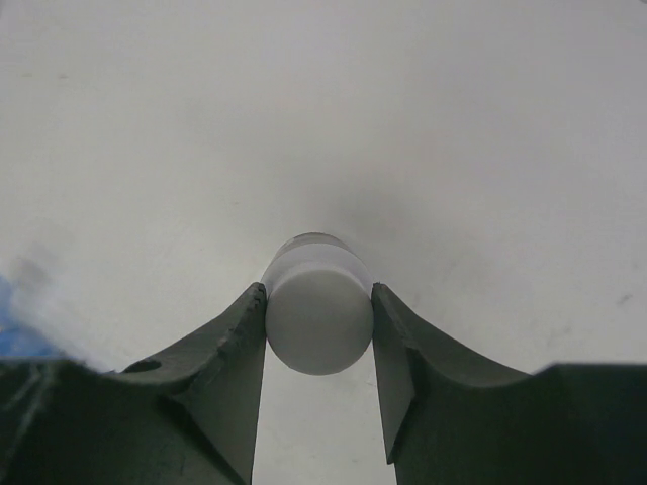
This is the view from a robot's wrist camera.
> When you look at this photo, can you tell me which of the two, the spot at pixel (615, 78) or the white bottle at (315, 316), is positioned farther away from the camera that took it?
spot at pixel (615, 78)
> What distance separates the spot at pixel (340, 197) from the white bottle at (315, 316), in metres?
0.166
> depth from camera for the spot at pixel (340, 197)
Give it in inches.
11.4
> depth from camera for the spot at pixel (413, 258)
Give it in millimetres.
286
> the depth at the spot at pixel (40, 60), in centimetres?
30.3
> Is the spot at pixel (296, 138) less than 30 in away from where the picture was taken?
Yep
